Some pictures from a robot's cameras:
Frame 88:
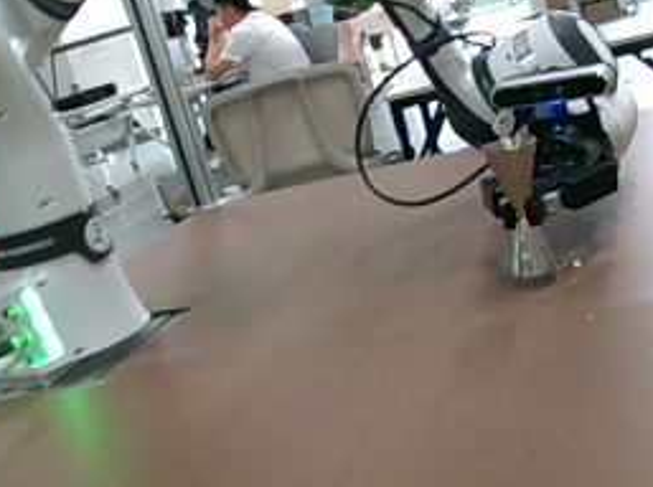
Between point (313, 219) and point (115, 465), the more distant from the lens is point (313, 219).
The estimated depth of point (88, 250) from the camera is 1008 millimeters.
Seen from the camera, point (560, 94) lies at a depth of 901 millimeters.
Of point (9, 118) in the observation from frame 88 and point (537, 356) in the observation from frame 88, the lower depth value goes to point (537, 356) in the observation from frame 88.
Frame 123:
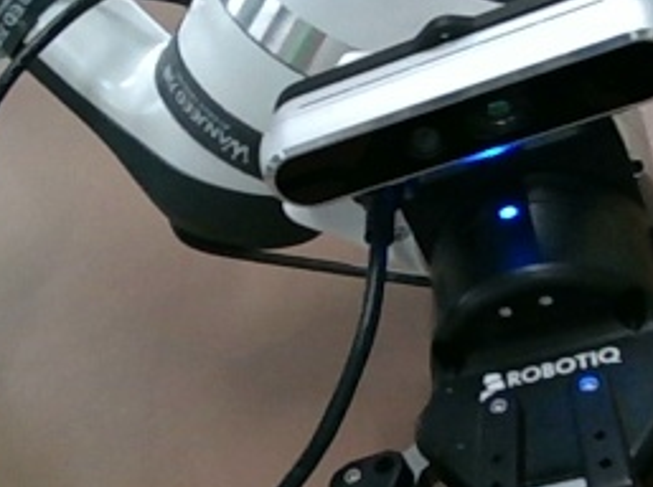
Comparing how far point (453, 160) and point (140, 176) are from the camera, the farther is point (140, 176).
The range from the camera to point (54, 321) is 690 millimeters.
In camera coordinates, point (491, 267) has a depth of 261 millimeters.
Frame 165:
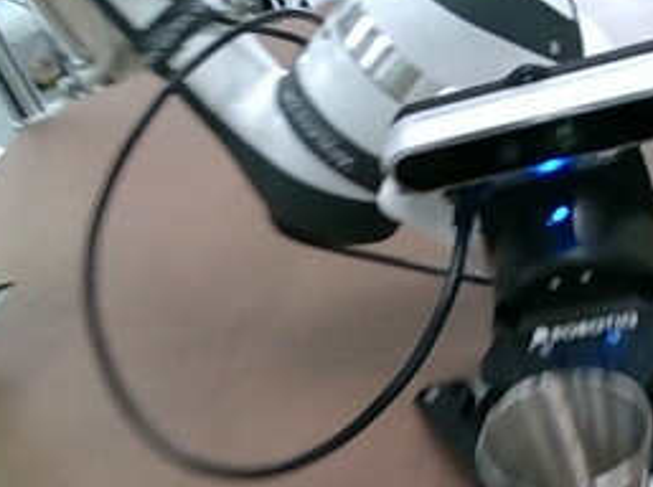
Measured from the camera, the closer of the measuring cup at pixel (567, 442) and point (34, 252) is the measuring cup at pixel (567, 442).
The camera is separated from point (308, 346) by 619 millimeters.
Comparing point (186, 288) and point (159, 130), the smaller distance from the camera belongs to point (186, 288).
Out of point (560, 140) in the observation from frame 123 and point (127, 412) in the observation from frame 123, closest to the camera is point (560, 140) in the observation from frame 123.
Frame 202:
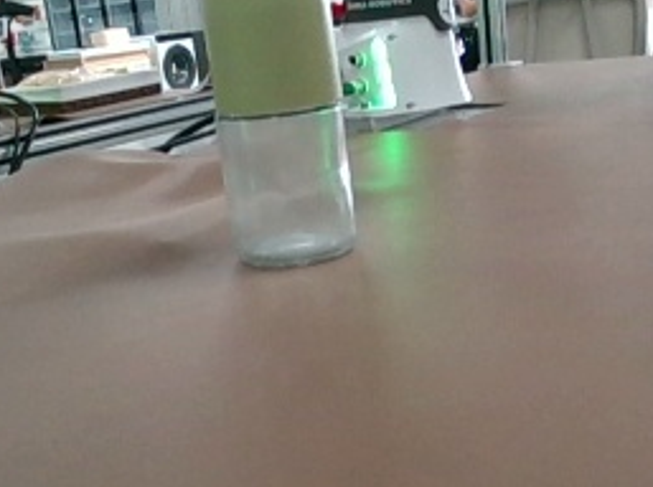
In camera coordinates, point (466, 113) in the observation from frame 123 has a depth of 230 millimeters.
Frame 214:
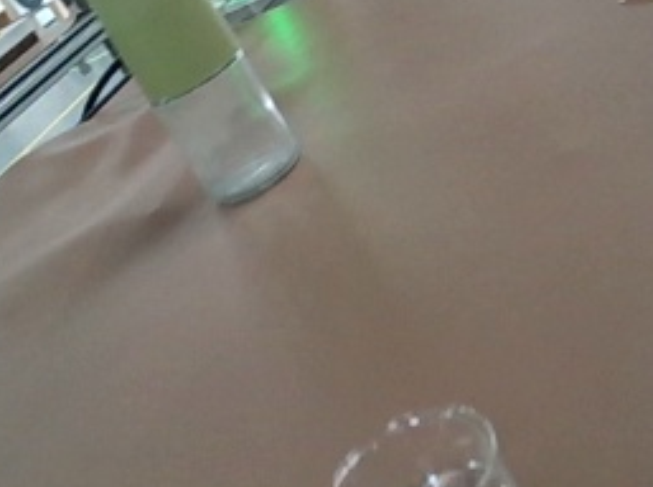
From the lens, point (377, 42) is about 813 millimeters away.
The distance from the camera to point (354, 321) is 456 millimeters.
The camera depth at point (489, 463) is 253 millimeters.
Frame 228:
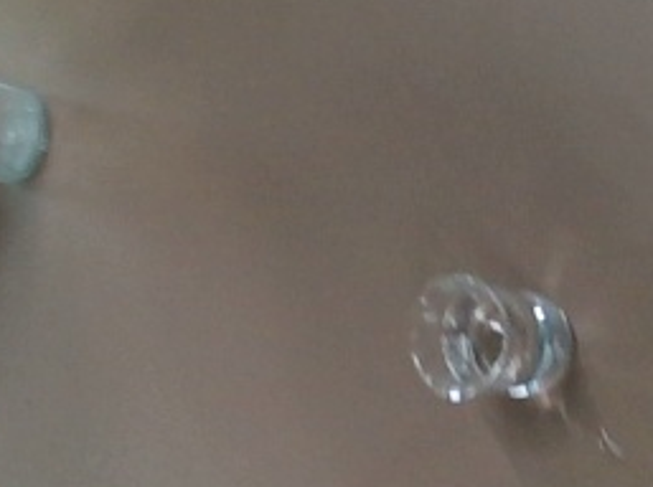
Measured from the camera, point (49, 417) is 672 millimeters away.
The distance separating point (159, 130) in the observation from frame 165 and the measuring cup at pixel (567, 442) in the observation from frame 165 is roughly 940 millimeters.
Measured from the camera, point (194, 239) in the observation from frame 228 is 599 millimeters away.
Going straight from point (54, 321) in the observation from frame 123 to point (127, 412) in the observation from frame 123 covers 160 millimeters.
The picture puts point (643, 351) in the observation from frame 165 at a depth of 302 millimeters.
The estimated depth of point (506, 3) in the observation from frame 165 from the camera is 418 millimeters.
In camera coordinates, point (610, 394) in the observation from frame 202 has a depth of 326 millimeters.
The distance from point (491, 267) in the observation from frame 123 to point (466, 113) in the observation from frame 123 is 50 millimeters.
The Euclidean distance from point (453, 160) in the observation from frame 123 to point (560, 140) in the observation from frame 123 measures 36 millimeters.
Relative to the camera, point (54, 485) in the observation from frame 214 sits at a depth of 464 millimeters.
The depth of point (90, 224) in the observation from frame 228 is 669 millimeters.
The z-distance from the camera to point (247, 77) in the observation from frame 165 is 492 millimeters.
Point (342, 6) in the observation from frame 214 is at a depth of 976 millimeters.
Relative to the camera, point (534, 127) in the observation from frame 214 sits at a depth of 531 millimeters.
